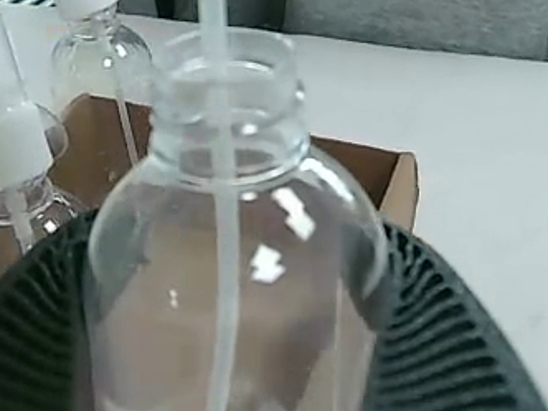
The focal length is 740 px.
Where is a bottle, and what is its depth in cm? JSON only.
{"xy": [309, 266], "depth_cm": 10.3}
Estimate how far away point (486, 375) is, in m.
0.087
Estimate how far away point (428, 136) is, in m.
0.375
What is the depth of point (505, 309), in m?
0.278
